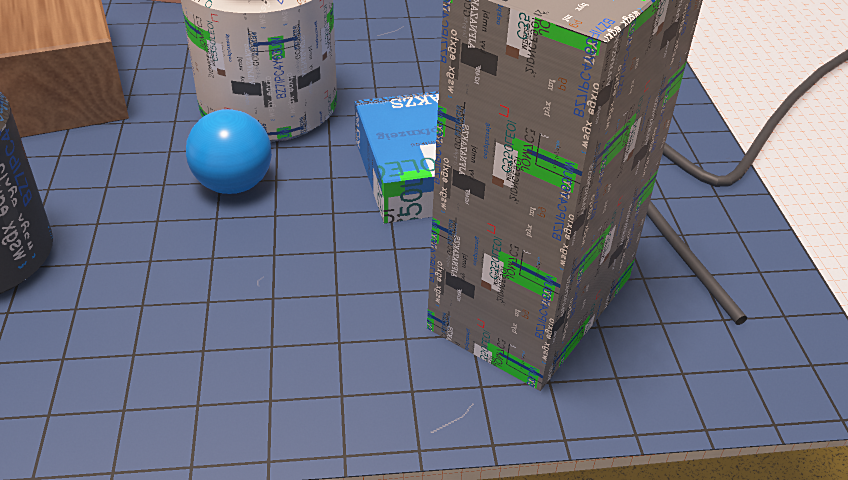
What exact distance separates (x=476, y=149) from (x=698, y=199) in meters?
0.200

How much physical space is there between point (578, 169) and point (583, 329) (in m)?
0.115

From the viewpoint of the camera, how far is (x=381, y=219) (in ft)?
1.467

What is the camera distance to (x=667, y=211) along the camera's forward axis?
0.459 meters

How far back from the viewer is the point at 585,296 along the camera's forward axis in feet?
1.195

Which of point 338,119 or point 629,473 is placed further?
point 629,473

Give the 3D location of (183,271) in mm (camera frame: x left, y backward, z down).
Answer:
(113, -415, 15)

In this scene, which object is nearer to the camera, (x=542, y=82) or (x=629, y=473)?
(x=542, y=82)

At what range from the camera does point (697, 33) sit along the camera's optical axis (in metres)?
0.604

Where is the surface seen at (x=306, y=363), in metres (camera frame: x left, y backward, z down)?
(0.050, -0.376, 0.053)

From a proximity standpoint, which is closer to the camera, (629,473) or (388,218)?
(388,218)

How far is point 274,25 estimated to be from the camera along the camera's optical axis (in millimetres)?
440

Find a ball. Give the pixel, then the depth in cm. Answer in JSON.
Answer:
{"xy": [228, 151], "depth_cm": 42.9}

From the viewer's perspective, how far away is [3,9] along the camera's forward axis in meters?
0.490

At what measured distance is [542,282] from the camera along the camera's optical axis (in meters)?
0.331

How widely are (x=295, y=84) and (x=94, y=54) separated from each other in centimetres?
11.0

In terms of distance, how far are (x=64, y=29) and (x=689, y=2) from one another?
1.091 feet

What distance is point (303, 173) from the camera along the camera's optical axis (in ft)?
1.553
